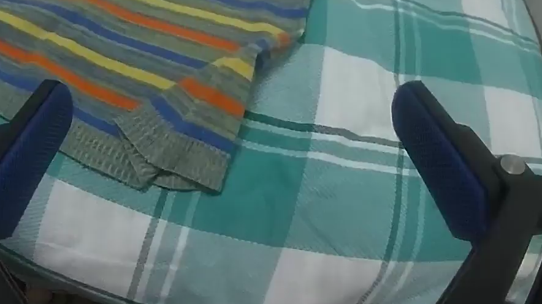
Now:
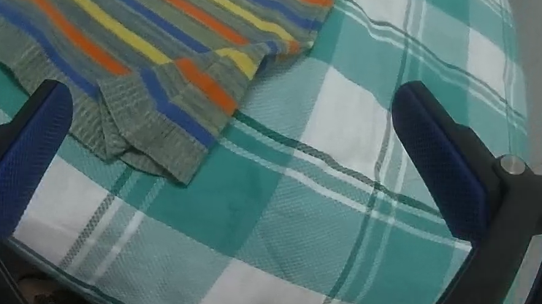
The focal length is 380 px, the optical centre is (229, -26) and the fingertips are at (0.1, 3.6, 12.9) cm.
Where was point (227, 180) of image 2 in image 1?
[256, 177]
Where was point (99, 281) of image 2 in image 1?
[167, 301]
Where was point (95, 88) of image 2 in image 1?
[114, 127]
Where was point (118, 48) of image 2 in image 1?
[125, 85]
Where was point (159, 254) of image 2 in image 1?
[214, 261]
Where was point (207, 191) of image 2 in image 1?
[241, 192]
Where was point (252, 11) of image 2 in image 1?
[239, 17]
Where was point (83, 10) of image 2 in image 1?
[85, 60]
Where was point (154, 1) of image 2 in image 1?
[146, 33]
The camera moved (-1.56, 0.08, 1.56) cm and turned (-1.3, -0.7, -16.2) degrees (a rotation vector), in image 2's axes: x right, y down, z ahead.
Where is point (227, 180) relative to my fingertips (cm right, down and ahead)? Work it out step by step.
In image 1: (256, 177)
Lens distortion: too large to triangulate
Estimated depth ≈ 21.2 cm
Right of the camera ≈ -0.1 cm
Down from the camera ≈ 12.8 cm
Offset = (right, down, depth) − fingertips = (-0.1, 12.8, 21.2) − (0.1, 3.6, 12.9) = (-0.2, 9.2, 8.3) cm
Between the fingers? no
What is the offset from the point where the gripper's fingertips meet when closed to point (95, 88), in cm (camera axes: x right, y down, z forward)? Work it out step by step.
In image 1: (114, 127)
Lens distortion: too large to triangulate
Estimated depth ≈ 22.3 cm
Right of the camera ≈ -8.5 cm
Down from the camera ≈ 7.3 cm
Offset = (right, down, depth) − fingertips = (-8.5, 7.3, 22.3) − (0.1, 3.6, 12.9) = (-8.6, 3.7, 9.4) cm
Between the fingers? no
